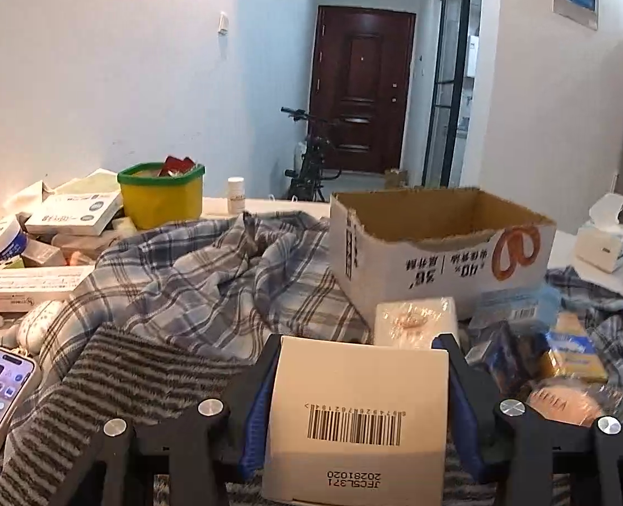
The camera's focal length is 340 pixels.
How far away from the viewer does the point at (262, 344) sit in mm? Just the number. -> 253
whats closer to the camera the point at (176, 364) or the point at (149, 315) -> point at (176, 364)
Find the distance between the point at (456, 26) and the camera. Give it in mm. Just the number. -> 2126
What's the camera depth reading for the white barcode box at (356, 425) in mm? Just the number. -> 84
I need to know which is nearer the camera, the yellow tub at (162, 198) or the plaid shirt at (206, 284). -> plaid shirt
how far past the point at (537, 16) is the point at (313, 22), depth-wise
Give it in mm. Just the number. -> 2246
